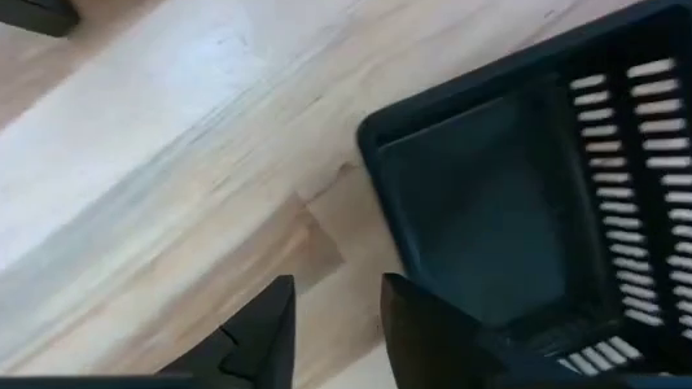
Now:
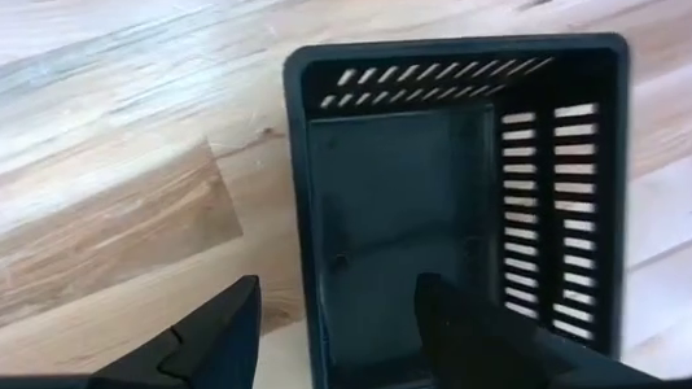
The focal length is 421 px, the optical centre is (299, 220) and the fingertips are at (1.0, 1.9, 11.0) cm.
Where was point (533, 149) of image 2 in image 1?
[611, 110]
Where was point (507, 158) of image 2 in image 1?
[584, 122]
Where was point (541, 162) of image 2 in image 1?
[622, 123]
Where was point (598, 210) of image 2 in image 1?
out of view
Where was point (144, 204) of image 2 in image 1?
[256, 259]
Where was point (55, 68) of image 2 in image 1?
[158, 170]
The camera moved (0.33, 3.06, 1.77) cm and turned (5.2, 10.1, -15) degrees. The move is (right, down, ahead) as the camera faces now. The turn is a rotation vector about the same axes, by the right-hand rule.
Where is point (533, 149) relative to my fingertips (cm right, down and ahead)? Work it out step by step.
Match in image 1: (611, 110)
Lens distortion: small
With the camera's turn undone = (611, 110) rotated by (-5.2, -10.1, 15) degrees = (517, 224)
Disparity in y = 224 - 149 = 75 px
Pixels from centre = 224 - 220 = 4 px
Depth = (focal length * move down - pixels from centre * move ahead) / disparity = (421 * 3.06 - 4 * 1.77) / 75 = (1288.26 - 7.08) / 75 = 1281.18 / 75 = 17.1 cm
Right of the camera = (x - centre x) * depth / focal length = (533 - 299) * 17.1 / 421 = 9.5 cm
Down from the camera = (y - centre y) * depth / focal length = (149 - 220) * 17.1 / 421 = -2.9 cm
Offset = (right, down, depth) - fingertips = (9.5, -2.9, 17.1) - (1.0, 1.9, 11.0) = (8.5, -4.8, 6.1) cm
Would the fingertips close on that exact spot? no
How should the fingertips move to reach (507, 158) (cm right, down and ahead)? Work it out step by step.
Match in image 1: (584, 122)
Lens distortion: small
With the camera's turn undone = (584, 122) rotated by (-5.2, -10.1, 15) degrees = (494, 228)
Disparity in y = 228 - 158 = 70 px
Pixels from centre = 228 - 220 = 8 px
Depth = (focal length * move down - pixels from centre * move ahead) / disparity = (421 * 3.06 - 8 * 1.77) / 70 = (1288.26 - 14.16) / 70 = 1274.1 / 70 = 18.2 cm
Right of the camera = (x - centre x) * depth / focal length = (507 - 299) * 18.2 / 421 = 9.0 cm
Down from the camera = (y - centre y) * depth / focal length = (158 - 220) * 18.2 / 421 = -2.7 cm
Offset = (right, down, depth) - fingertips = (9.0, -2.7, 18.2) - (1.0, 1.9, 11.0) = (8.0, -4.6, 7.2) cm
Would the fingertips close on that exact spot? no
